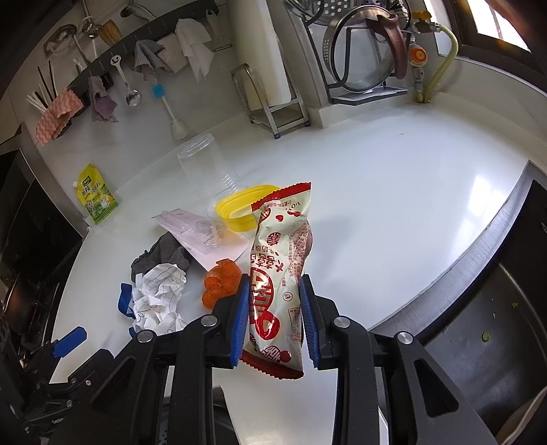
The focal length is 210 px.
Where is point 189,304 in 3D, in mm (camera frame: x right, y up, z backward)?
(-84, -69, -187)

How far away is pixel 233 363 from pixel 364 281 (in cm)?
11.8

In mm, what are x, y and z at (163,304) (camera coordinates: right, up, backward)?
(-85, -54, -138)

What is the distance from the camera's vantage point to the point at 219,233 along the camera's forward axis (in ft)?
0.743

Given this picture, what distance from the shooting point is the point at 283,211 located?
4.95 inches

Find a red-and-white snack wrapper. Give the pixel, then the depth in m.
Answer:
[283, 246], 0.120 m

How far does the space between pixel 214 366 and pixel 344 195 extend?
20.3cm

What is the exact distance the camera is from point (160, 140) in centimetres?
50.3

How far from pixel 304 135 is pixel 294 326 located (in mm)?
353

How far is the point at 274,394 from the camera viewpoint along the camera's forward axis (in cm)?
11.1

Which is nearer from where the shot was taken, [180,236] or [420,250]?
[420,250]

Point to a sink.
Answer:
[478,325]

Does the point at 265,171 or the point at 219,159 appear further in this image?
the point at 265,171

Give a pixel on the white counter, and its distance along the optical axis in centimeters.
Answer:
(393,205), 18.5 centimeters

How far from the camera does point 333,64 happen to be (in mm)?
244

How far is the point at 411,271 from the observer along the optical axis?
0.447 feet

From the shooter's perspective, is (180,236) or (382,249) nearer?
(382,249)

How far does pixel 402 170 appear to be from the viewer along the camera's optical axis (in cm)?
21.4

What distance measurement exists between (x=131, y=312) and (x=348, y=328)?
226 millimetres

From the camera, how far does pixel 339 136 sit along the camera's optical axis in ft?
1.052
